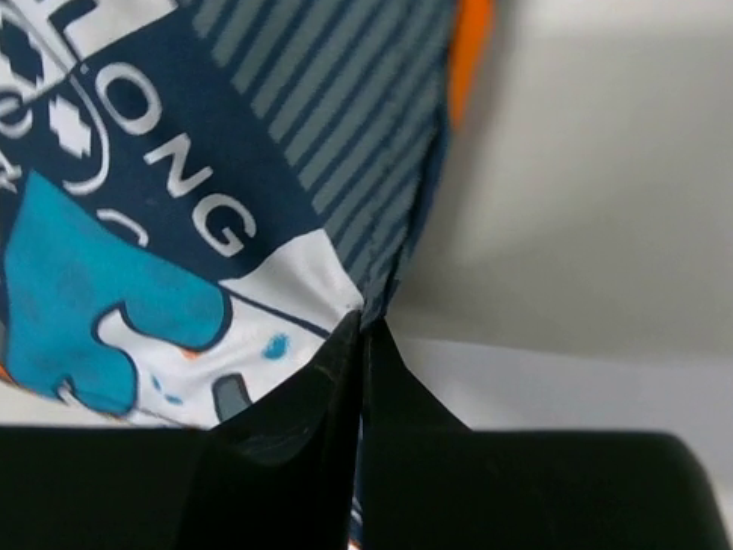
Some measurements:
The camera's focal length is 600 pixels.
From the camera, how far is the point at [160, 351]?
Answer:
19.6 centimeters
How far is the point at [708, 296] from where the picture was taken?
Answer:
12.0 centimeters
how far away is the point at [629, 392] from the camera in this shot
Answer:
14.1 centimeters
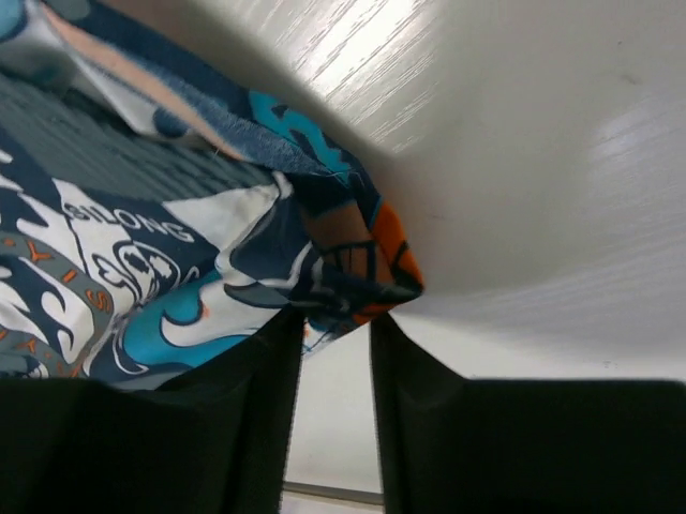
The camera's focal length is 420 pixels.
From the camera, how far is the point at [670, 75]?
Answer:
7.2 centimeters
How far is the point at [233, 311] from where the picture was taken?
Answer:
13.8 centimeters
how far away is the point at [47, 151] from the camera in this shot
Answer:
12.7 centimeters
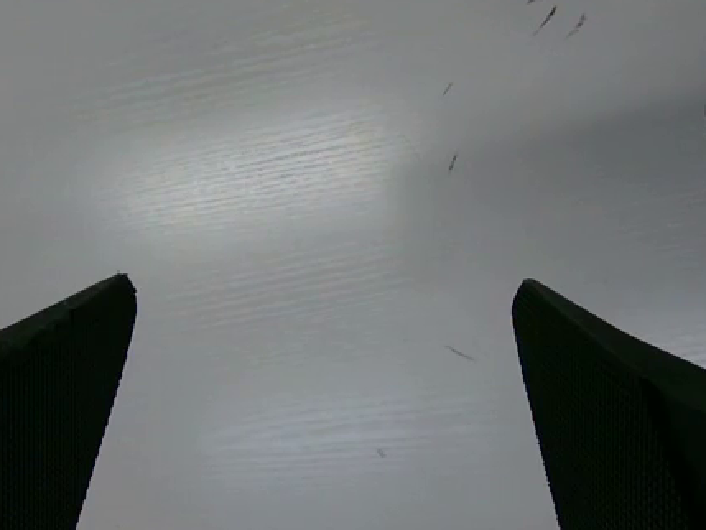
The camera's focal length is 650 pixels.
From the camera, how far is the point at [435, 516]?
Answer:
36.0 centimeters
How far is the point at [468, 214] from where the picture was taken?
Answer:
32.0 centimeters
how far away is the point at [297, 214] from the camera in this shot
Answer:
33.8 centimeters
